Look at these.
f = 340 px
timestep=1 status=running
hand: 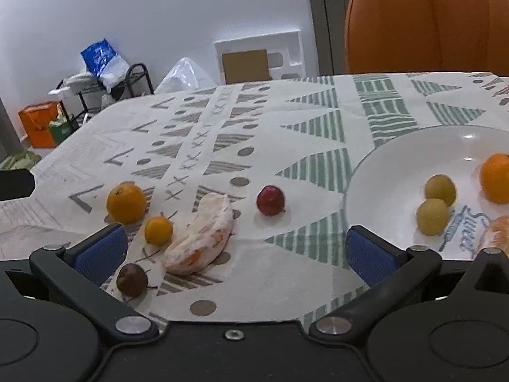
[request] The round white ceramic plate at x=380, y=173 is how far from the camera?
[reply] Approx. 253 mm.
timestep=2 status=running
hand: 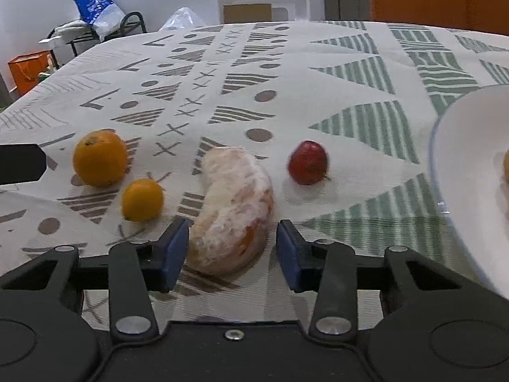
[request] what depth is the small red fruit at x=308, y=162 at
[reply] Approx. 188 mm.
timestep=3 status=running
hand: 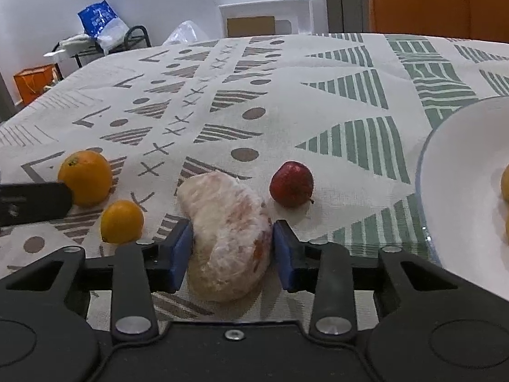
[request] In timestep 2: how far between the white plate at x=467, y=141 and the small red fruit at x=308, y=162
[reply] Approx. 97 mm.
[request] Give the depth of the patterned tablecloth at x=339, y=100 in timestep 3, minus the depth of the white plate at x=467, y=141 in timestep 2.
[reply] 102 mm.
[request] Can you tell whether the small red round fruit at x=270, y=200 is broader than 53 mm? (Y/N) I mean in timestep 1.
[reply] N.
